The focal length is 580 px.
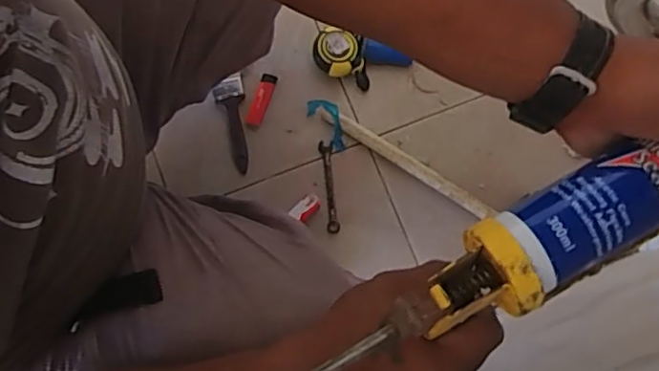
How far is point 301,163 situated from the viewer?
874 mm

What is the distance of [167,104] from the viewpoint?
614mm

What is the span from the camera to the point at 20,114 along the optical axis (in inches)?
13.13

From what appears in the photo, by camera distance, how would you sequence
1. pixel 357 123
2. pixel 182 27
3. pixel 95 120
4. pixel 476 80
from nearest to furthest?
pixel 476 80
pixel 95 120
pixel 182 27
pixel 357 123

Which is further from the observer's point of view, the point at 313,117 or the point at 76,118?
the point at 313,117

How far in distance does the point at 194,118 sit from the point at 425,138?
35.7 cm

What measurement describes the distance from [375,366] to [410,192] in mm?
527

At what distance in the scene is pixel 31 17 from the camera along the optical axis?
351 mm

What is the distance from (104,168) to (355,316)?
187 millimetres

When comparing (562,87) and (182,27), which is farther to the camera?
(182,27)

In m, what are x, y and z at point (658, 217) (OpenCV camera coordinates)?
(0.174, 0.017, 0.310)

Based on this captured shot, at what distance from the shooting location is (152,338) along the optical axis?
0.428 meters

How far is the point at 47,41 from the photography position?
1.164 feet

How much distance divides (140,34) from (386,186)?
439 mm

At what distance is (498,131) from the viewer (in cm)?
86.4

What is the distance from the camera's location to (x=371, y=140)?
0.855m

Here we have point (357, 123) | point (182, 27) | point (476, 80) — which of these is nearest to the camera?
point (476, 80)

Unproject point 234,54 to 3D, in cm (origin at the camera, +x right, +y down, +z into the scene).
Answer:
(-10.2, -14.1, 63.0)

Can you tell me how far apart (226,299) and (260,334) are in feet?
0.127

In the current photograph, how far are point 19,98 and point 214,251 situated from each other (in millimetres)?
186

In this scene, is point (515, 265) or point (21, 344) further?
point (21, 344)

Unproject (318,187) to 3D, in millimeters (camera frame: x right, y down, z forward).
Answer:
(-16, 4, 865)

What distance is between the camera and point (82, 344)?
16.74 inches
